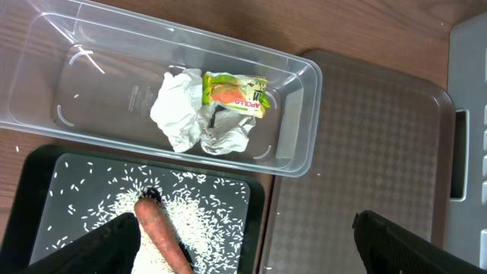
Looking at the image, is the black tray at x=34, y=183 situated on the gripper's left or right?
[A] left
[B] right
[A] left
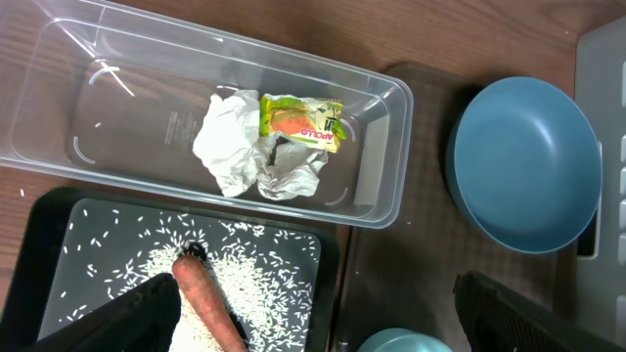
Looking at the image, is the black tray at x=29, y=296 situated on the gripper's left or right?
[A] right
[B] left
[B] left
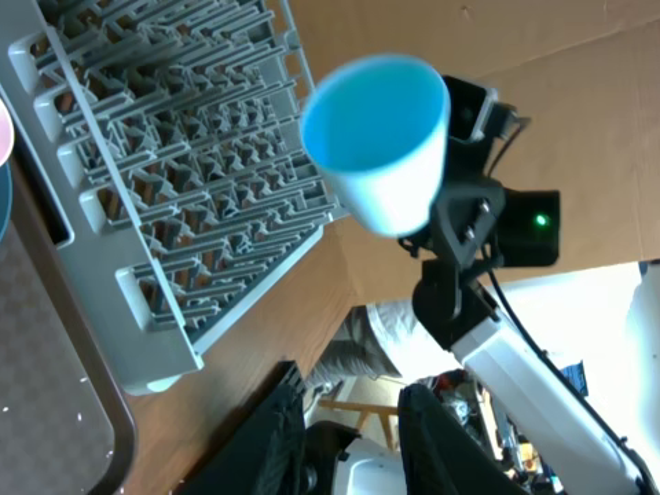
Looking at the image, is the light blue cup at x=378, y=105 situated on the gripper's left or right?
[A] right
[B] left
[A] right
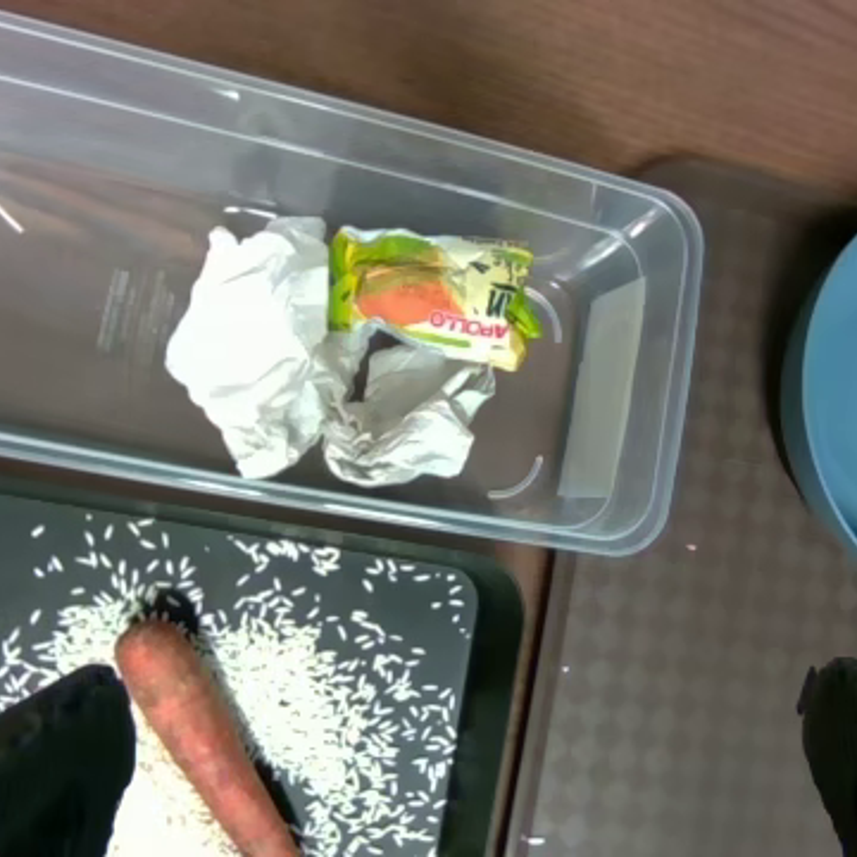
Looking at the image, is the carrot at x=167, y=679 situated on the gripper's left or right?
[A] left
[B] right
[A] left
